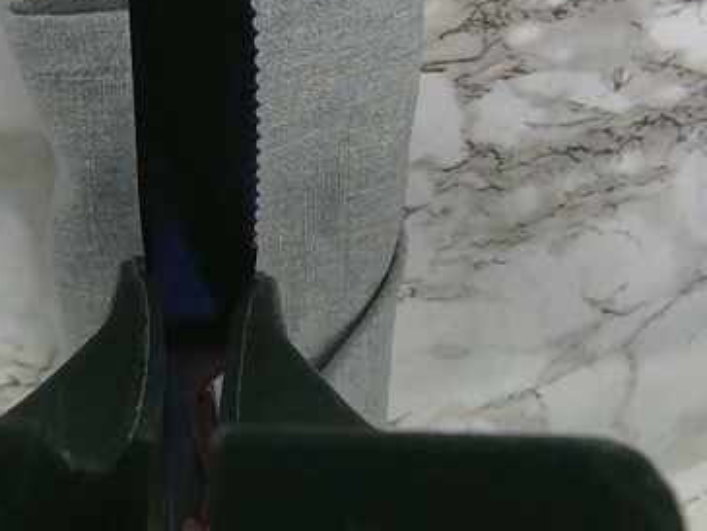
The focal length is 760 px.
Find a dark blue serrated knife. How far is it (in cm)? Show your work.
Position in the image: (191, 14)
Endpoints: (138, 149), (257, 142)
Span in the image = √((257 − 138)² + (149 − 142)²) = 119 px
Physical span ≈ 1.8 cm
Distance from the camera = focal length × physical span ÷ span in the image = 760 × 1.8 ÷ 119 = 11.5 cm
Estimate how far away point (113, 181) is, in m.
0.147
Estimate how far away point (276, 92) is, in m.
0.142
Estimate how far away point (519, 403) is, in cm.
27.2
